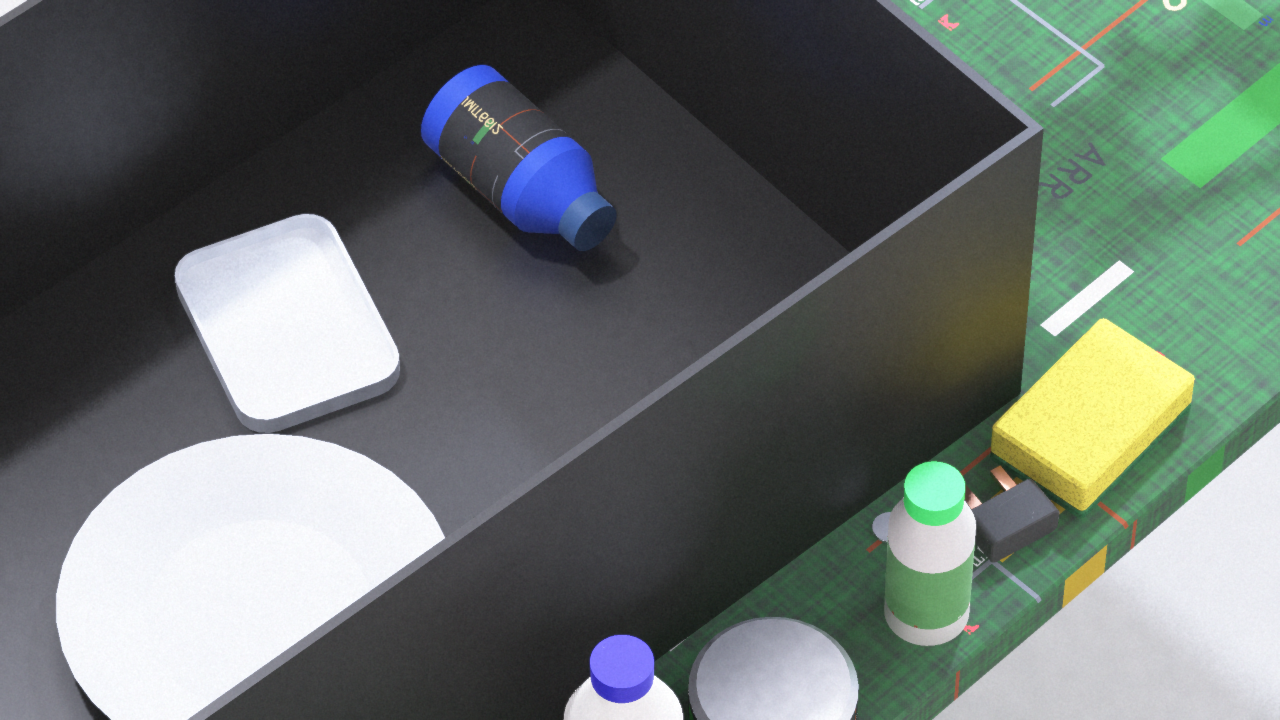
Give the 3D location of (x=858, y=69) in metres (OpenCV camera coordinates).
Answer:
(0.113, -0.150, 2.554)

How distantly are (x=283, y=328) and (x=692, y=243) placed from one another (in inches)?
8.91

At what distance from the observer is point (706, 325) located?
2.65m

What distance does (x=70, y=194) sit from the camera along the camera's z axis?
8.617ft

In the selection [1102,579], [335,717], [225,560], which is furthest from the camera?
[1102,579]

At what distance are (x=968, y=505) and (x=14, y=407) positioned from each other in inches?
19.92

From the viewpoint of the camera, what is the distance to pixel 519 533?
2338 millimetres

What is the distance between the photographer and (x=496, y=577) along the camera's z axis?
2349 millimetres

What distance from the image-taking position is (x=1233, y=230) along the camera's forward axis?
2688 millimetres

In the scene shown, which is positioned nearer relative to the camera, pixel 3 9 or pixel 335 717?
pixel 335 717

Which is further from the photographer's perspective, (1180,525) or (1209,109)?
(1180,525)

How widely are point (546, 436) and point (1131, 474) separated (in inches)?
12.09

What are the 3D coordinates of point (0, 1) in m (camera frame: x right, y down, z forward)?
(-0.483, -0.271, 3.742)

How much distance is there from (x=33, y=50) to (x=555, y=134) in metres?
0.30

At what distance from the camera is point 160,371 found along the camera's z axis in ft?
8.64

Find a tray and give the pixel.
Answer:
(287, 323)

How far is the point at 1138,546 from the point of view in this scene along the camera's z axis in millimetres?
3432

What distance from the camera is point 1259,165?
2.71 m

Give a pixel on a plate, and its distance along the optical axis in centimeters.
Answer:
(226, 566), 255.2 centimeters
